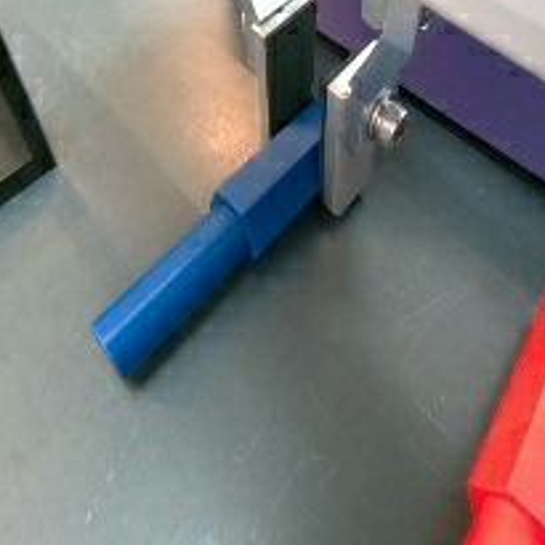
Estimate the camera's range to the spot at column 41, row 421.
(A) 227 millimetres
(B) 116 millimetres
(B) 116 millimetres
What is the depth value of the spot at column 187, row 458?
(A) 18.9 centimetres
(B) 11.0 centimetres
(B) 11.0 centimetres
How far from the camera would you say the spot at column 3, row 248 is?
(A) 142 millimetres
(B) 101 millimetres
(A) 142 millimetres
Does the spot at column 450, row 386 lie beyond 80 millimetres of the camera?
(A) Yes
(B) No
(A) Yes
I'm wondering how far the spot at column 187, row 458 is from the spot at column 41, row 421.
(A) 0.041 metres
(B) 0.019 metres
(A) 0.041 metres
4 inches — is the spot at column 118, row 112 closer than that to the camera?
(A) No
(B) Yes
(A) No
